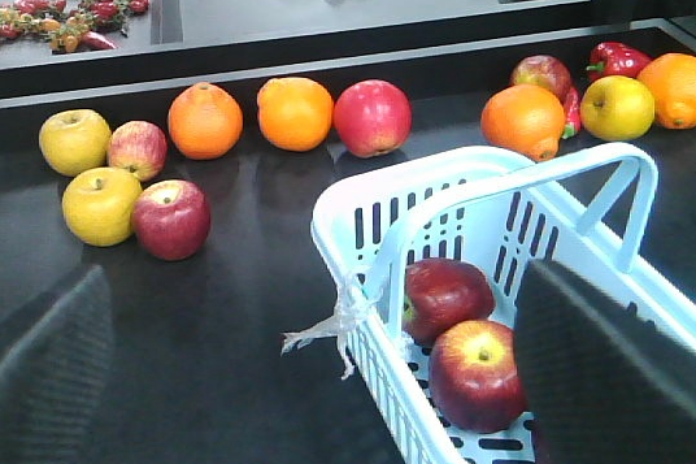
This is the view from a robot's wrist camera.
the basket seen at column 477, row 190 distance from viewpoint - 37 centimetres
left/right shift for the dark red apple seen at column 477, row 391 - Right: 12 centimetres
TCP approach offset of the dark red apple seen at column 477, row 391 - 26 centimetres
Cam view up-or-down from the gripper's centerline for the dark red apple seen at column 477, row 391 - Down
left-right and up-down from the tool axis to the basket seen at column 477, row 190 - Right: 9 centimetres / down: 9 centimetres
